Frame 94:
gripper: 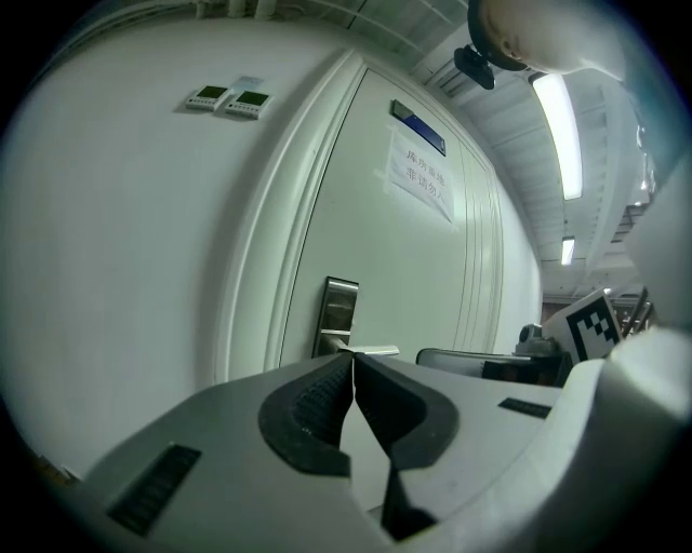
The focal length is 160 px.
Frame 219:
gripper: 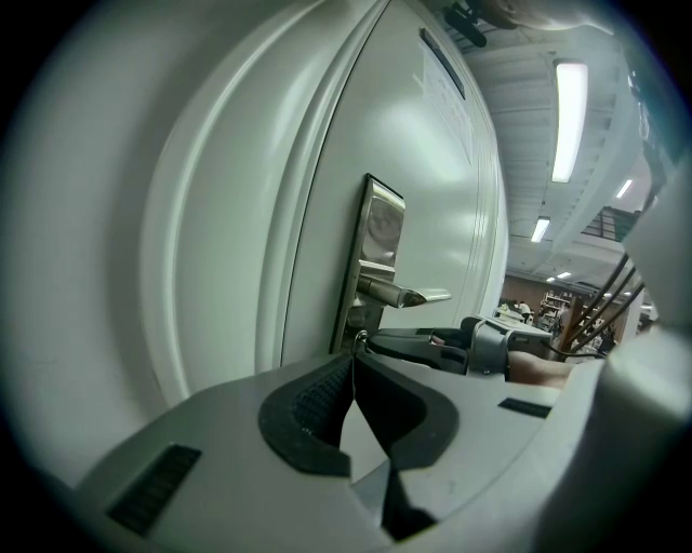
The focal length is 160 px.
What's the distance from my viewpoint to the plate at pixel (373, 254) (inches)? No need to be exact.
7 inches
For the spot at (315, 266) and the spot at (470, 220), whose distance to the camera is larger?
The spot at (470, 220)
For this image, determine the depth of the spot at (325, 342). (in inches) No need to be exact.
7 inches
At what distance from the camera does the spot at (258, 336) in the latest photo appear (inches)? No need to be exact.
5 inches
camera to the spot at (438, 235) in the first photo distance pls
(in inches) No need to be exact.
18 inches
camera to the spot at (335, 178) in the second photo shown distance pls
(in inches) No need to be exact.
6 inches
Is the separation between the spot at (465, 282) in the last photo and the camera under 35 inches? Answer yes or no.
Yes
